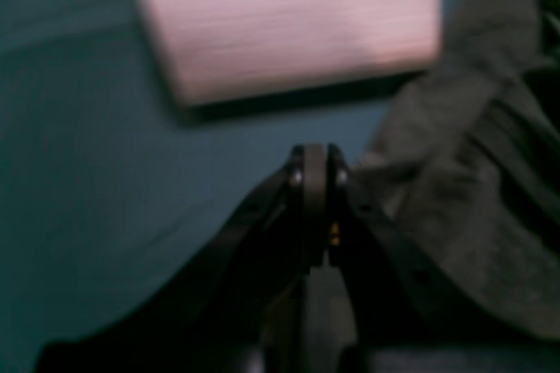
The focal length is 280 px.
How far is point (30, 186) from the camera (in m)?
0.147
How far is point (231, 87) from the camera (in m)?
0.139
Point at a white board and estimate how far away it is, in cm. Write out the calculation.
Pixel: (294, 47)
Endpoints: (156, 53), (439, 53)
Span in pixels = 439 - 156 = 283 px
Physical span ≈ 14.0 cm
Depth = focal length × physical span / span in pixels = 280 × 14.0 / 283 = 13.9 cm
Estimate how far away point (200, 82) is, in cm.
13.8
